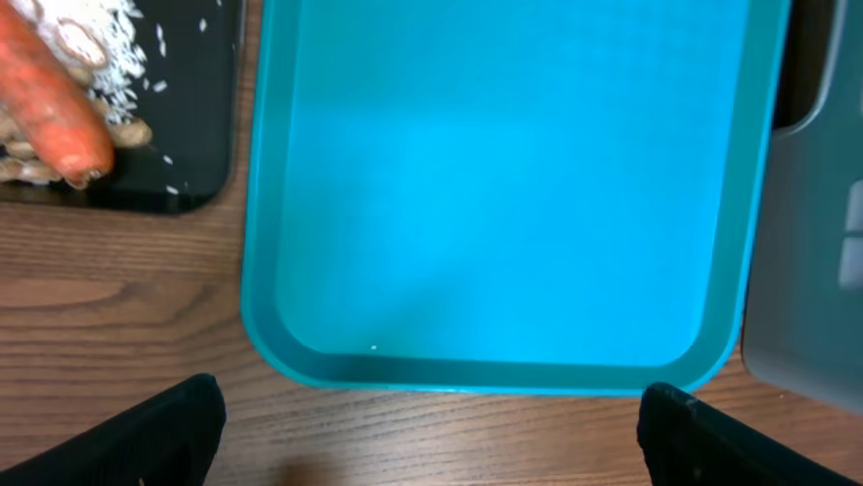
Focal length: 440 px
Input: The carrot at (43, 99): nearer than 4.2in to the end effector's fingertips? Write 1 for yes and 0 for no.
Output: 0
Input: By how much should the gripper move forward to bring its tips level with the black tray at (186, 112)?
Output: around 6.2in
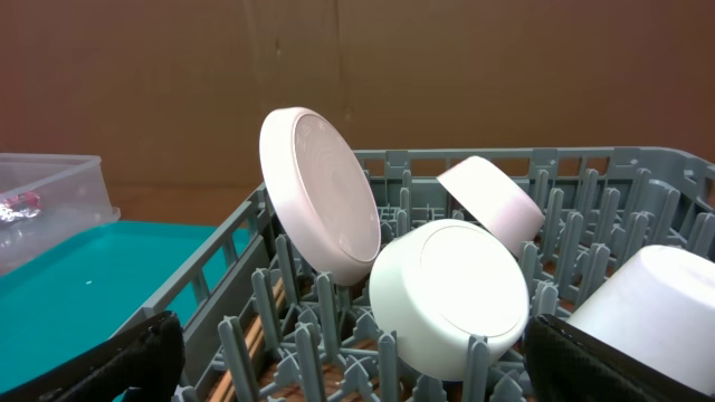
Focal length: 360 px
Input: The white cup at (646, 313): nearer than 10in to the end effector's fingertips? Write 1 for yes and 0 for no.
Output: 1
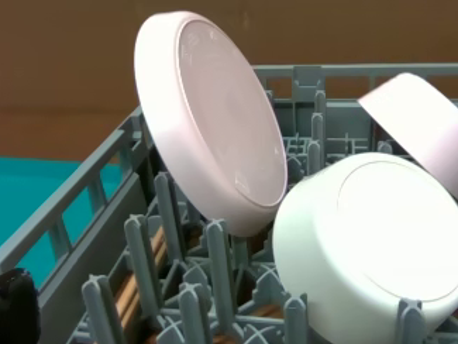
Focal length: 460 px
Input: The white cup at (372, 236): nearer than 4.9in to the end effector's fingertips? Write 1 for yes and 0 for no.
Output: 0
